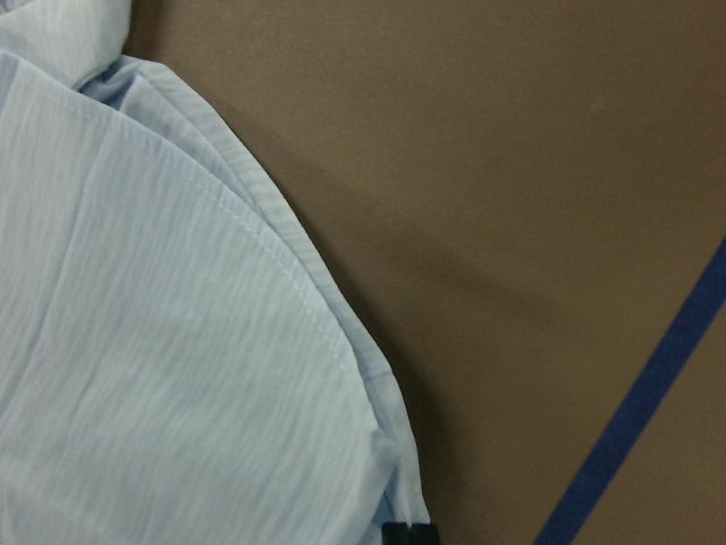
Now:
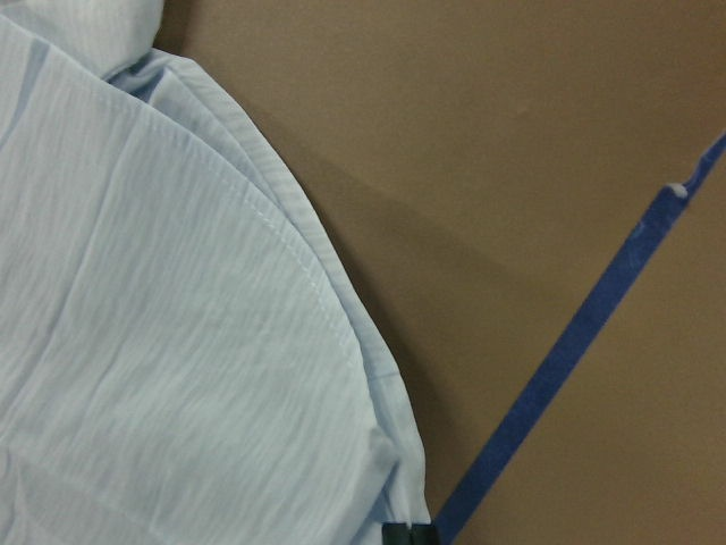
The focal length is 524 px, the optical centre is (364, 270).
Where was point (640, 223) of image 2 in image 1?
out of view
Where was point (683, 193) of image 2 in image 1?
out of view
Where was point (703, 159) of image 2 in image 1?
out of view
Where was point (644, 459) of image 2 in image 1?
out of view
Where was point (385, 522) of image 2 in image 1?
moved
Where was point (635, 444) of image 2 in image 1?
out of view
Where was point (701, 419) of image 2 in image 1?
out of view
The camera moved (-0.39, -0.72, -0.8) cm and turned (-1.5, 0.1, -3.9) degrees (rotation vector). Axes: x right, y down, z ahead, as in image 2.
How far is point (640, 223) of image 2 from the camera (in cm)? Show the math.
Same point in image 1: out of view, so can't triangulate
Depth by eye ≈ 18.1 cm
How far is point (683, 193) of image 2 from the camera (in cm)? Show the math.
Same point in image 1: out of view, so can't triangulate
Depth by eye ≈ 17.7 cm
